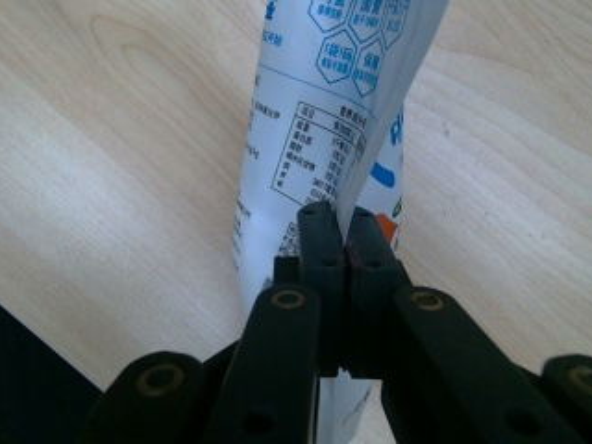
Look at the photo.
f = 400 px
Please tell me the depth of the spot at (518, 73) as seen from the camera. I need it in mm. 207 millimetres.
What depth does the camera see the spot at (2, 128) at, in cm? 20.0 centimetres.
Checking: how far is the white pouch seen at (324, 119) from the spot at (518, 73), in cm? 14.3 centimetres.
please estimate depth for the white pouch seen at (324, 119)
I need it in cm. 12.4 centimetres.
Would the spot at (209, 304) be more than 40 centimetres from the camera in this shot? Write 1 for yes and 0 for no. 0
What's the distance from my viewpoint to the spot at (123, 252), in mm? 202 millimetres.
